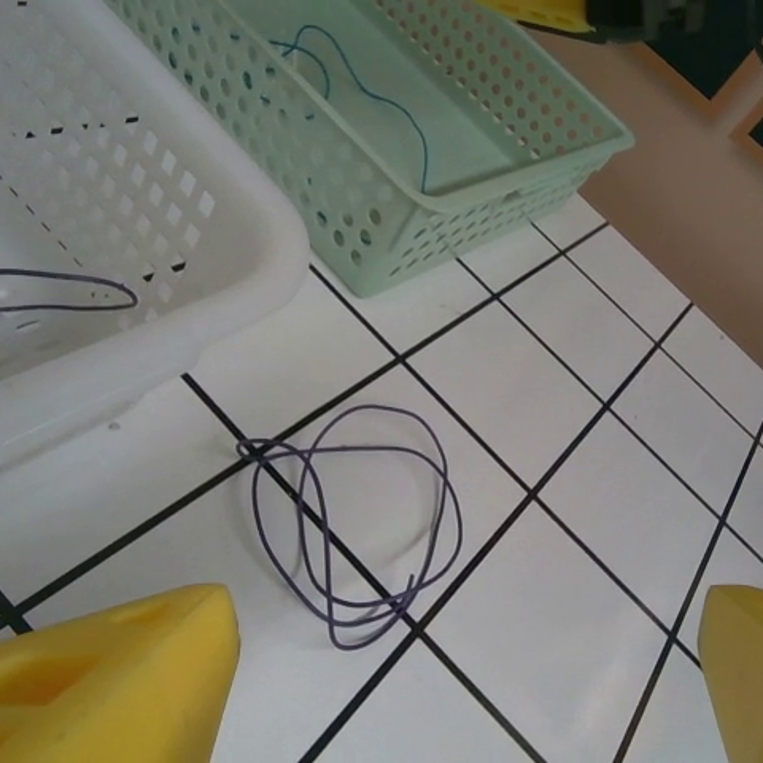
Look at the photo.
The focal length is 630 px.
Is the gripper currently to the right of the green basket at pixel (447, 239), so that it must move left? yes
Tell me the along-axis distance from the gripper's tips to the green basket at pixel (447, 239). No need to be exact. Approximately 0.29 m.
